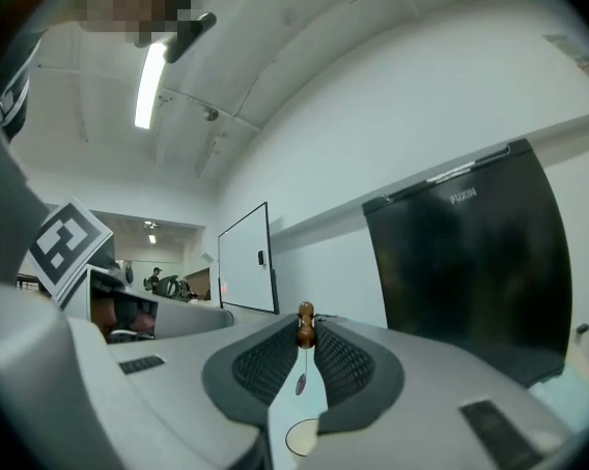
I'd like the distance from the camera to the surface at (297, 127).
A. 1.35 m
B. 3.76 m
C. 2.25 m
A

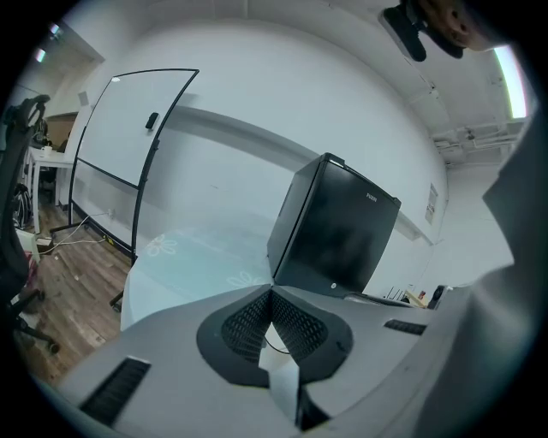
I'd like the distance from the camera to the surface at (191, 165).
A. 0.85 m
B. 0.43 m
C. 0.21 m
A

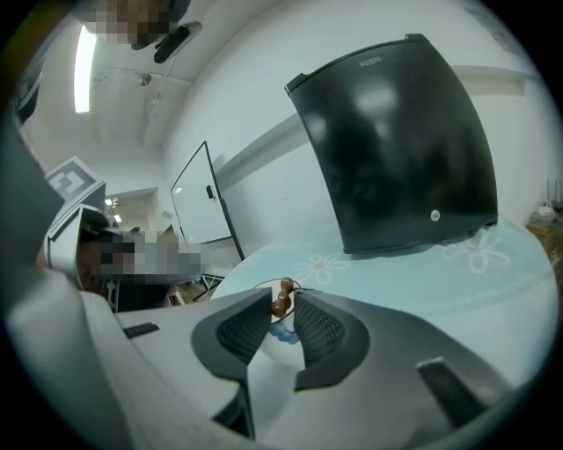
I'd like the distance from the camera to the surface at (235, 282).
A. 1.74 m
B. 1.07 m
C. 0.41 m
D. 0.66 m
C

